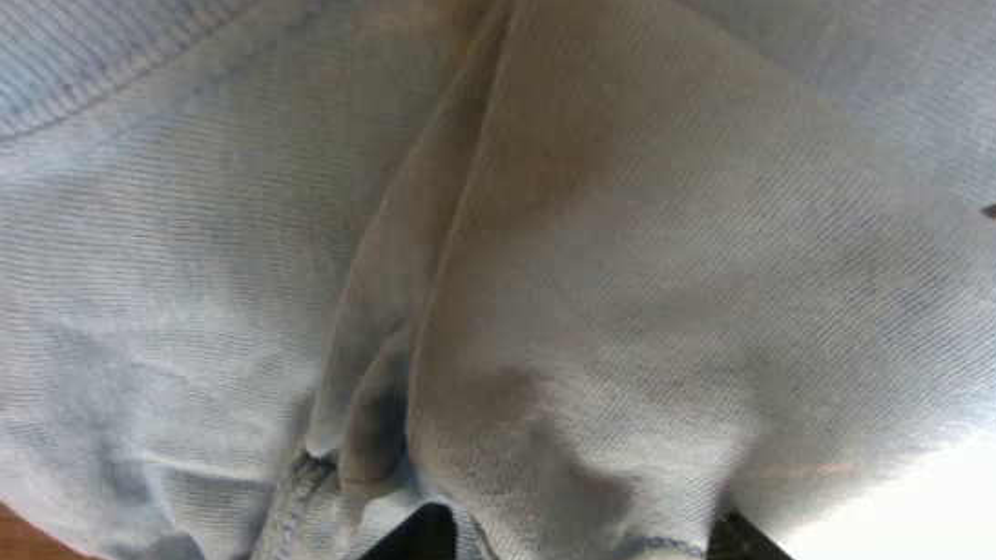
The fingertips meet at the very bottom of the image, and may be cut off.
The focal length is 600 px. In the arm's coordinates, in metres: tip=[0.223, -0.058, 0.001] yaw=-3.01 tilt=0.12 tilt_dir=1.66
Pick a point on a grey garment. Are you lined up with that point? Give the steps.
Grey garment: at (533, 236)
Going straight down, the gripper lands at: (579, 535)
Offset right in the image: about -0.005 m
Offset up in the image: about 0.050 m
Image right, in the arm's axes = (cos(yaw), sin(yaw)) = (cos(-3.01), sin(-3.01)) = (-0.991, -0.131)
Image up, in the arm's axes = (-sin(yaw), cos(yaw)) = (0.131, -0.991)
Move = offset right * image right + offset up * image up = -0.005 * (-0.991, -0.131) + 0.050 * (0.131, -0.991) = (0.012, -0.049) m
Target = tip + move = (0.223, -0.058) + (0.012, -0.049) = (0.235, -0.107) m
Distance to move = sqrt(0.012^2 + (-0.049)^2) = 0.050 m
Lined up (within 0.02 m)? 0.050 >= 0.02, so no
